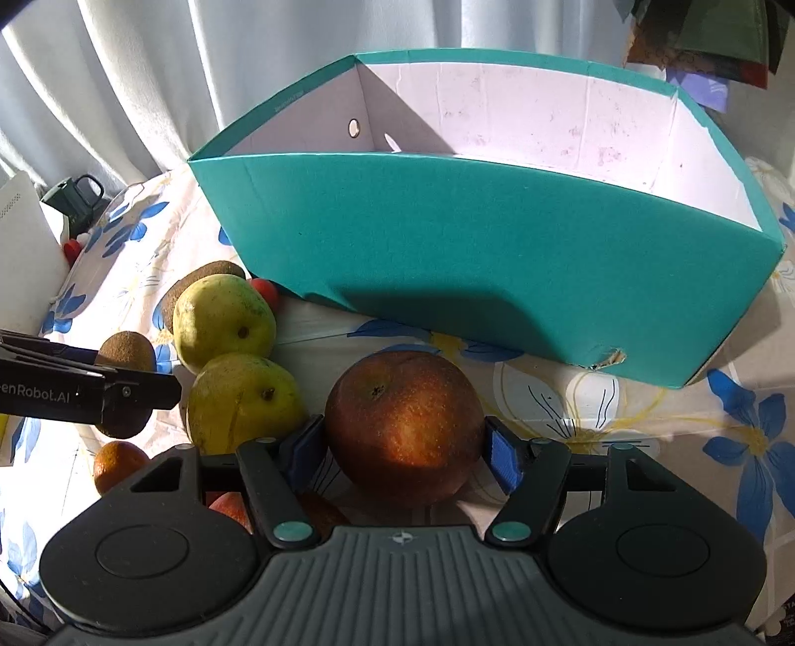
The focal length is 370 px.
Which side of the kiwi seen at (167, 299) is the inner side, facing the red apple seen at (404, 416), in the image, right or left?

Right

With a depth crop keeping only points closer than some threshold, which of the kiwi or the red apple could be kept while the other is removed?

The red apple

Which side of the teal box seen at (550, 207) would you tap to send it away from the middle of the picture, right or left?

Left

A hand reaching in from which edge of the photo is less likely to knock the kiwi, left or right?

Right

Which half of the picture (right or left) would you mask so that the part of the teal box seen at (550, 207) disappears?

Right

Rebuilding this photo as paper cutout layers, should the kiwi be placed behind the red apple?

Yes

